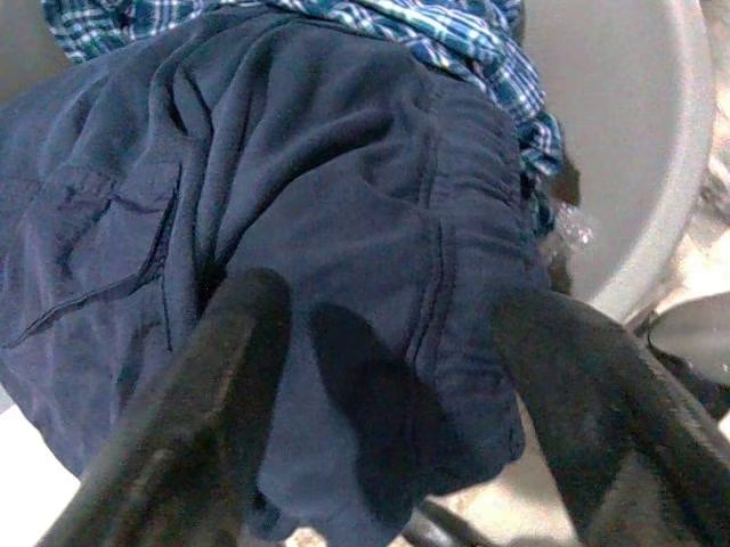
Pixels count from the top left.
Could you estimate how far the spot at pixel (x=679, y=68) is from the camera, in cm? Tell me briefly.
The camera sees the spot at pixel (x=679, y=68) at a depth of 22.0 cm.

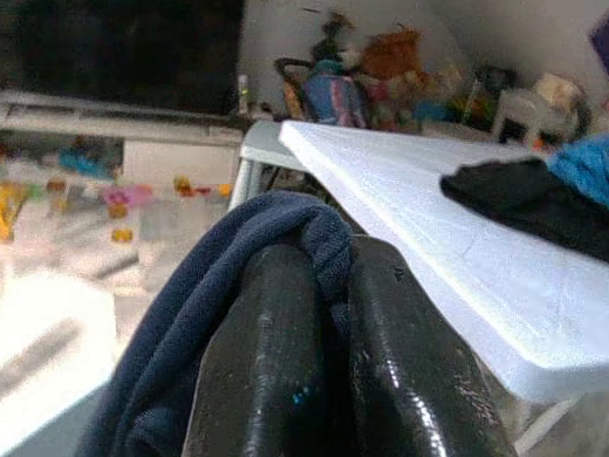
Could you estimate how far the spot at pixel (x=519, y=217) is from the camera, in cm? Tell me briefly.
The camera sees the spot at pixel (x=519, y=217) at a depth of 77.7 cm.

